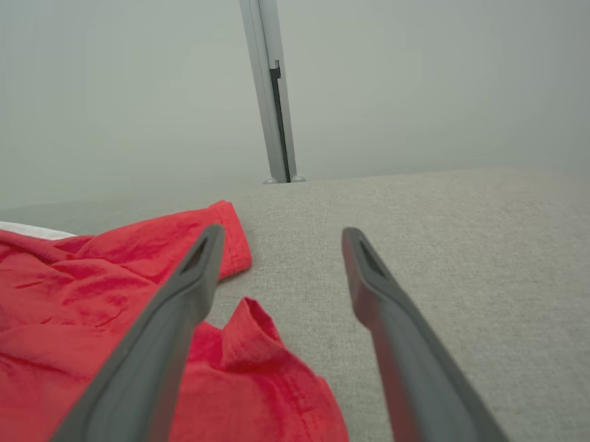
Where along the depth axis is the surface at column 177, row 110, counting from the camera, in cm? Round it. 66cm
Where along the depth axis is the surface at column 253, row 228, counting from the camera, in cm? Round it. 32cm
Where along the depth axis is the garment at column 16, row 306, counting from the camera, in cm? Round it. 22cm
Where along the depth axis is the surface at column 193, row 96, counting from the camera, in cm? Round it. 65cm
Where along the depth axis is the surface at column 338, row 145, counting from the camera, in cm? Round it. 67cm
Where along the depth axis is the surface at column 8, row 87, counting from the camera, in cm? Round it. 67cm
